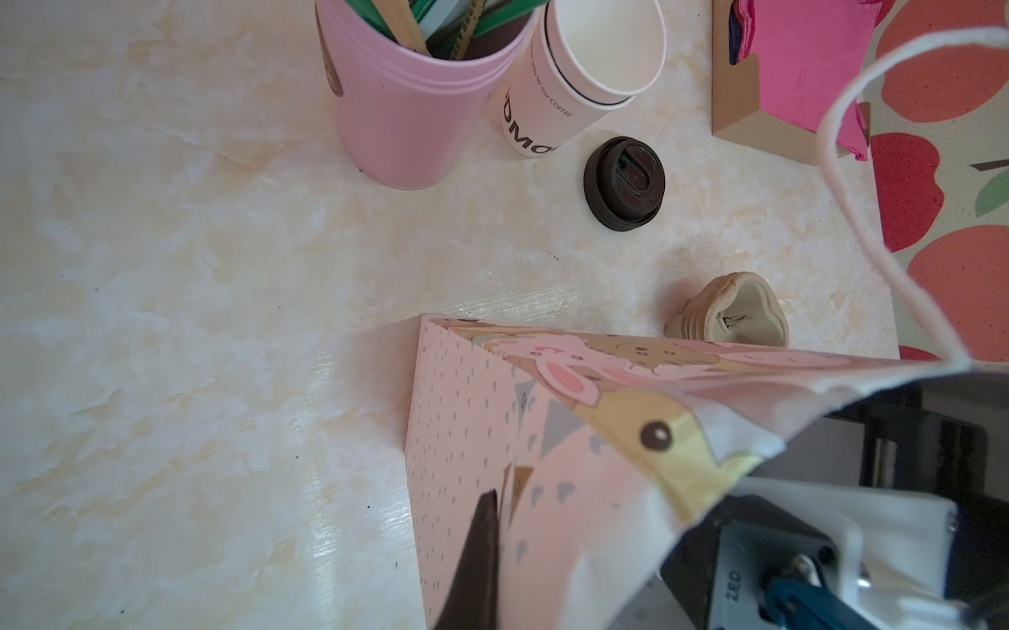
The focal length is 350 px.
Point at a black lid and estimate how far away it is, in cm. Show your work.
Pixel: (625, 176)
Endpoints: (586, 197), (663, 168)
Size in pixels = sqrt((663 - 586)^2 + (197 - 168)^2) = 82 px
Actual size ≈ 8.7 cm
Depth = focal length * actual size / size in pixels = 350 * 8.7 / 82 = 37.1 cm
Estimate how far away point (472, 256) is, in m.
0.324
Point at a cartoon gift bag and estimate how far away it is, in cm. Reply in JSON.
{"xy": [523, 486], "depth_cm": 7.9}
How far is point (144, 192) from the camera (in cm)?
24.4
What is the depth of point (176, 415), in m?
0.246
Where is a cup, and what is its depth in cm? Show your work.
Pixel: (576, 88)
Endpoints: (513, 78), (656, 78)
Size in pixels = 656 - 513 = 143 px
Actual size ≈ 10.4 cm
Depth = focal length * actual size / size in pixels = 350 * 10.4 / 143 = 25.5 cm
